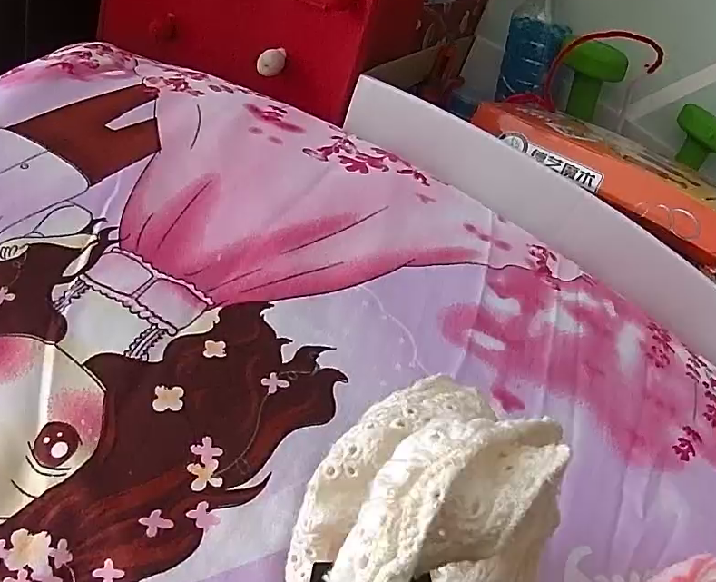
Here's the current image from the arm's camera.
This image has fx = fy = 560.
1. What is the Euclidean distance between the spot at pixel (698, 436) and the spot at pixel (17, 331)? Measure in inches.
14 inches
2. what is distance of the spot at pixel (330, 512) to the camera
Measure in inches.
4 inches
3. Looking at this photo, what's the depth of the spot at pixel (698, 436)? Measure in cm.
29 centimeters
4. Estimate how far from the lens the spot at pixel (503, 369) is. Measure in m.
0.27 meters
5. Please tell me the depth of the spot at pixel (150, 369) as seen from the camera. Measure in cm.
21 centimeters
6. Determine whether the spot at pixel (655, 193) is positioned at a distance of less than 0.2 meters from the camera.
No
